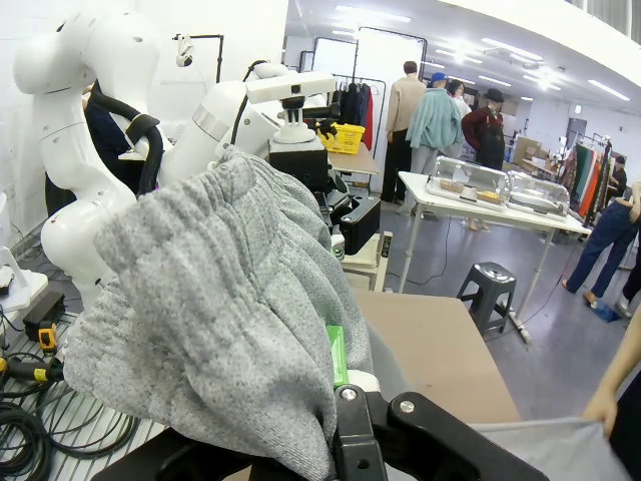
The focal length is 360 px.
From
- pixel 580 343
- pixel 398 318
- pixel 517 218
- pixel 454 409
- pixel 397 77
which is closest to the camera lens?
pixel 454 409

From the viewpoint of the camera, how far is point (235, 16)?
3.095 m

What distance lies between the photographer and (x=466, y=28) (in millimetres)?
4009

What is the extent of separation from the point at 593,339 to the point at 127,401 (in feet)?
9.972

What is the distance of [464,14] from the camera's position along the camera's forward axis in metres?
3.507

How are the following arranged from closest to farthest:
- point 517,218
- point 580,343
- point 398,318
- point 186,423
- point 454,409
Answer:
point 186,423
point 454,409
point 398,318
point 517,218
point 580,343

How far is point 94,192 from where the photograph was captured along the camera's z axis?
0.627 metres

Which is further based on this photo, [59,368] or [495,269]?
[495,269]

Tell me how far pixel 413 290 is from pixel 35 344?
2.391 meters

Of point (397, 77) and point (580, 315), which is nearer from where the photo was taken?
point (580, 315)

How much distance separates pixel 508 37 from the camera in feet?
12.672

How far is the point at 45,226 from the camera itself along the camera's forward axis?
508 millimetres

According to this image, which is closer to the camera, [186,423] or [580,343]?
[186,423]

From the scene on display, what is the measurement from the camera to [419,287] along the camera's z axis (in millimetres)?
2672

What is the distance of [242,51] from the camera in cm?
326.7

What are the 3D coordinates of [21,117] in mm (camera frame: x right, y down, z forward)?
(-2394, -1057, 2034)

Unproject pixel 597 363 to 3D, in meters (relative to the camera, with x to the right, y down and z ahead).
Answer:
(1.925, 0.789, 1.913)

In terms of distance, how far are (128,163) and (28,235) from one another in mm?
1188

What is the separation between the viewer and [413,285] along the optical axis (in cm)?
268.3

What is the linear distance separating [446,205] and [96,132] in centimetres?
239.9

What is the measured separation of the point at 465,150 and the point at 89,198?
4.120 meters

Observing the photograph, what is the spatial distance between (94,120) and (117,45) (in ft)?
7.330

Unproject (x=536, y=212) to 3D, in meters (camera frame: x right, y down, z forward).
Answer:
(1.193, -0.205, 1.761)
